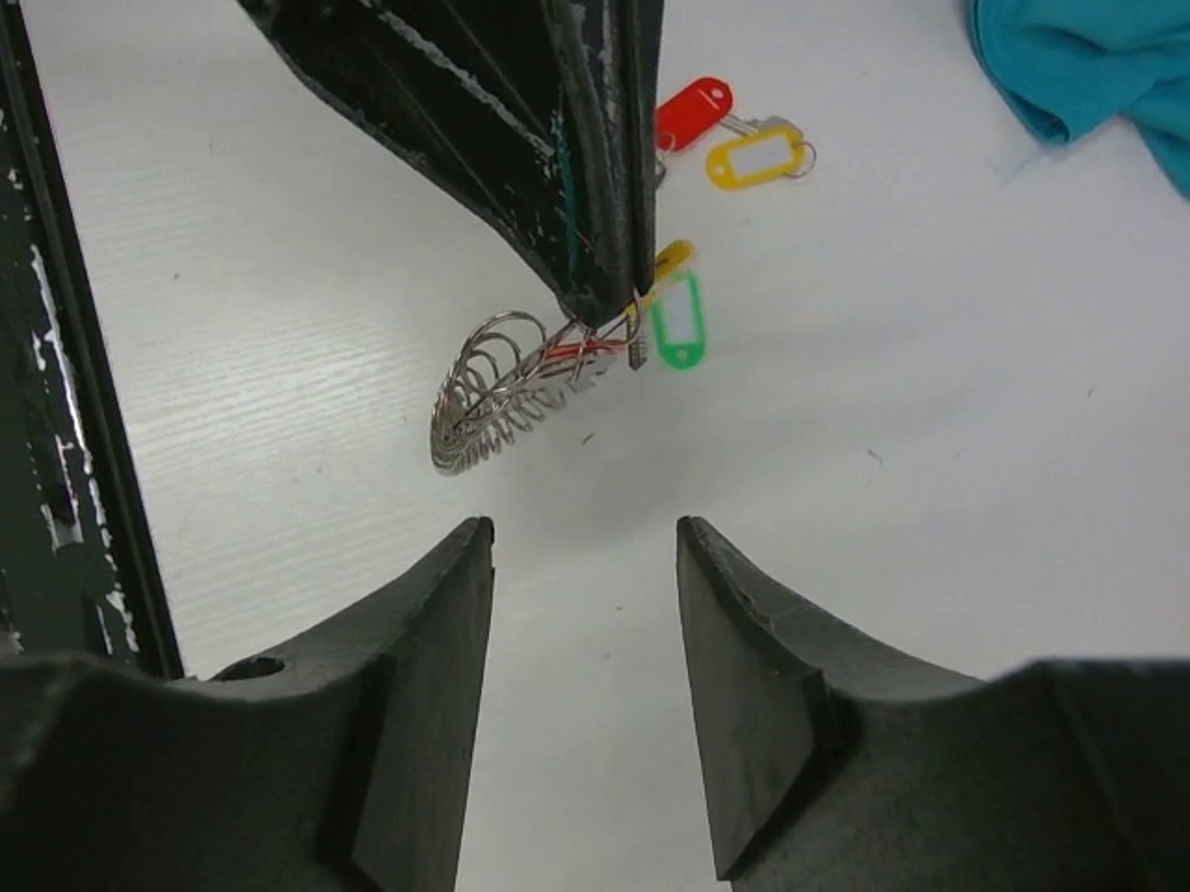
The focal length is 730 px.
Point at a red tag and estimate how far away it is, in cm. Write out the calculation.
Position in the image: (700, 106)
Edges: (676, 96), (704, 131)
Apparent span = sqrt((704 - 676)^2 + (131 - 96)^2) = 45 px
True span ≈ 2.1 cm
Depth = focal length * true span / apparent span = 730 * 2.1 / 45 = 34.1 cm
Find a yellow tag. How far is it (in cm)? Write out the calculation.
Position in the image: (753, 158)
Edges: (749, 136), (764, 181)
Apparent span = sqrt((764 - 749)^2 + (181 - 136)^2) = 47 px
True span ≈ 2.2 cm
Depth = focal length * true span / apparent span = 730 * 2.2 / 47 = 34.2 cm
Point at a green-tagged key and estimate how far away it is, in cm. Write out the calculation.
Position in the image: (679, 333)
Edges: (673, 280), (683, 369)
Apparent span = sqrt((683 - 673)^2 + (369 - 280)^2) = 90 px
True span ≈ 4.1 cm
Depth = focal length * true span / apparent span = 730 * 4.1 / 90 = 33.3 cm
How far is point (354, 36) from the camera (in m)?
0.127
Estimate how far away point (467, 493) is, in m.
0.305
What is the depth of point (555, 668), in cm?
30.1
